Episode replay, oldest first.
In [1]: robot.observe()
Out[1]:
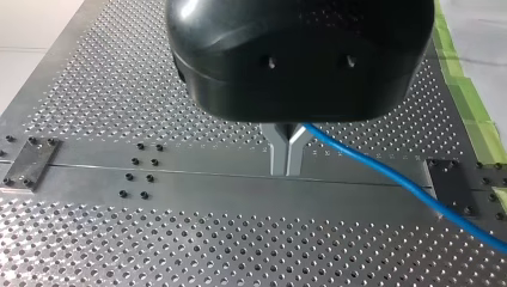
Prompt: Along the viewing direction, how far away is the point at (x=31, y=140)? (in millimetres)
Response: That's 576 millimeters.

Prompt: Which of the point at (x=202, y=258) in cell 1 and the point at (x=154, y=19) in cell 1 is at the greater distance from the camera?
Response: The farther one is the point at (x=154, y=19) in cell 1.

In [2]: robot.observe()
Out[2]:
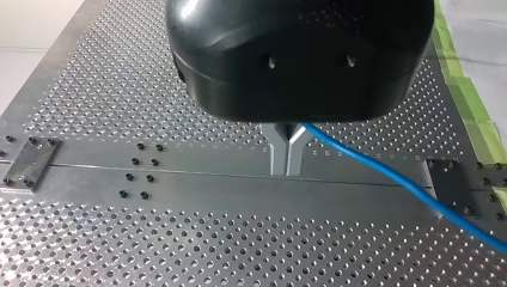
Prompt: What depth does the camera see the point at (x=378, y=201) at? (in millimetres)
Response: It's 520 millimeters away.

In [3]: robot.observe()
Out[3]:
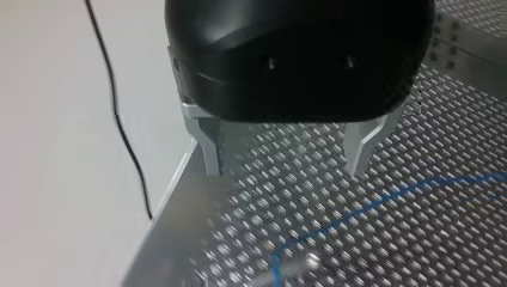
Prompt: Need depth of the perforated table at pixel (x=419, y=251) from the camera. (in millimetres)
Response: Maybe 403 millimeters.

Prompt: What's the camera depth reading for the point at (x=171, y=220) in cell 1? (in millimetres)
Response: Around 495 millimeters.

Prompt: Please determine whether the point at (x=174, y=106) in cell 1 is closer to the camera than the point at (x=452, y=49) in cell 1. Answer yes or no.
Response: Yes.

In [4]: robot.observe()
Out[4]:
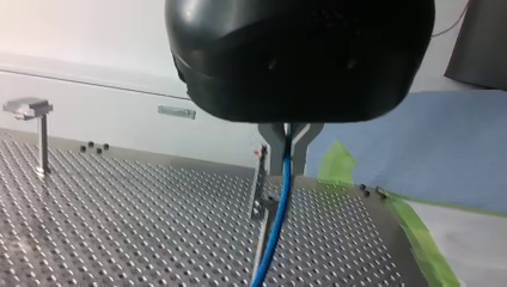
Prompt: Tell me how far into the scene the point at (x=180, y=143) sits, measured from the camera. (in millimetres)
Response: The camera is 1171 millimeters from the point at (x=180, y=143).

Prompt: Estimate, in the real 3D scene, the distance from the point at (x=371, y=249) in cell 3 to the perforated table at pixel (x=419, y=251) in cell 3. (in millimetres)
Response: Estimated: 58 millimeters.

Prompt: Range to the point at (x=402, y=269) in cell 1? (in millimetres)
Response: Maybe 456 millimeters.

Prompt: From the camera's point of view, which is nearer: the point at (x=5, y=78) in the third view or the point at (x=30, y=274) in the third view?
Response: The point at (x=30, y=274) in the third view is nearer.

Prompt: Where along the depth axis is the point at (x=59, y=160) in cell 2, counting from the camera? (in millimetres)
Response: 558 millimeters, roughly.

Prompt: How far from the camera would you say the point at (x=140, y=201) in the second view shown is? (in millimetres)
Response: Approximately 514 millimeters.

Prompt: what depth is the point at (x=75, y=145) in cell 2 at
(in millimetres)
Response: It's about 579 millimeters away.

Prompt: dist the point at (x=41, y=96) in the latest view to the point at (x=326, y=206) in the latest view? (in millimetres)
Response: I get 1005 millimeters.

